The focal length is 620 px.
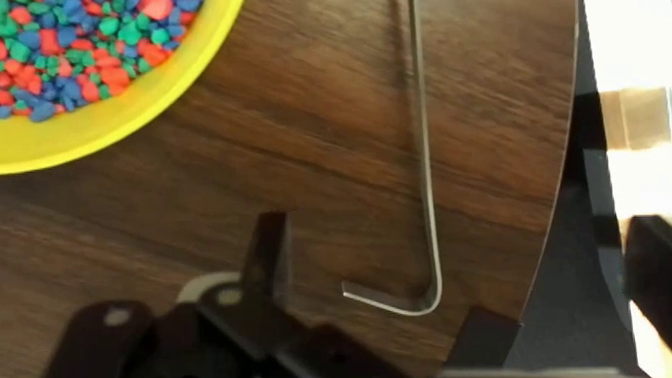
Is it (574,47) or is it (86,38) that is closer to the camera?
(86,38)

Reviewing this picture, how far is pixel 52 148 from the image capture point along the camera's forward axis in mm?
194

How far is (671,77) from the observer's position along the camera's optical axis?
423 mm

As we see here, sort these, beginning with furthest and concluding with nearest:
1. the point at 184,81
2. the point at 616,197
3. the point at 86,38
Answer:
the point at 616,197
the point at 86,38
the point at 184,81

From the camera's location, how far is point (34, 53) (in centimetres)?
20.9

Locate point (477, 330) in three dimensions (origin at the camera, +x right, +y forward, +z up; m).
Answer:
(0.065, 0.289, -0.065)

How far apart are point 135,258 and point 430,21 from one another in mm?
161

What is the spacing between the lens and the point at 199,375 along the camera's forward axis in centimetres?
11.5

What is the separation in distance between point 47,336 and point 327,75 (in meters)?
0.16

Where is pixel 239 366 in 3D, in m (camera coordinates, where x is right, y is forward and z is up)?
(-0.016, 0.106, -0.030)

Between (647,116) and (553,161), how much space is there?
0.20 metres

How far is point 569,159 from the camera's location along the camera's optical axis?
21.54 inches

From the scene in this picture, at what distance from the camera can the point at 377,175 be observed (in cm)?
27.1

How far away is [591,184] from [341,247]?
0.32 metres

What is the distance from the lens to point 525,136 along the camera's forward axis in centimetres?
27.4

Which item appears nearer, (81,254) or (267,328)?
(267,328)

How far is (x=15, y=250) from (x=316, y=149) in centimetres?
13.2

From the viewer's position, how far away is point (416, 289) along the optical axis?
28.4 cm

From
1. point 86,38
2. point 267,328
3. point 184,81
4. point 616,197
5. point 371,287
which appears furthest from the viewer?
point 616,197

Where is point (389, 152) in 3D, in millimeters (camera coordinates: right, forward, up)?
(23, 269, 16)

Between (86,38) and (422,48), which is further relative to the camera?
(422,48)

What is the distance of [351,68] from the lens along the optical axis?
260mm

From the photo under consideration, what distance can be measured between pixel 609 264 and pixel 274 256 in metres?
0.47
